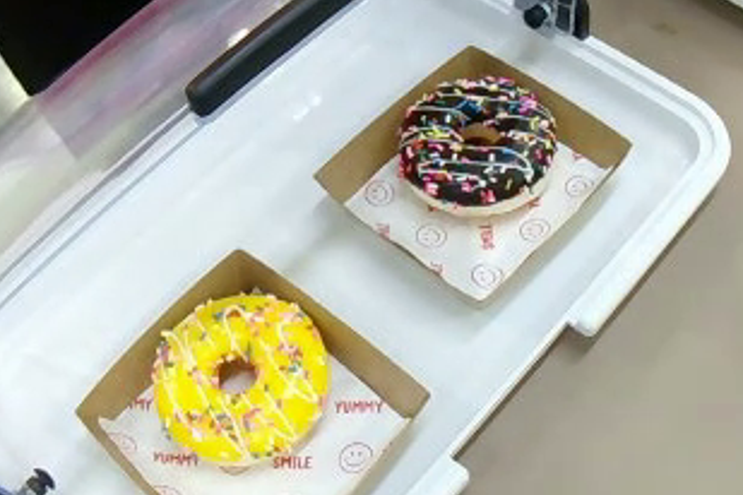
Is it false that the yellow donut @ (260, 335) sits left of the photo's centre?
Answer: no
If you widened the canvas to add room next to the yellow donut @ (260, 335) on the side away from the sprinkled donut @ (479, 138), which edge would you extend, left or right?
Answer: left
To slide the cardboard tray @ (239, 275) toward the centre of the photo, which side of it should you push on, right or left?
Answer: left
Going from the bottom of the image toward the top, which do you get to later: the sprinkled donut @ (479, 138) or the yellow donut @ (260, 335)?
Answer: the sprinkled donut
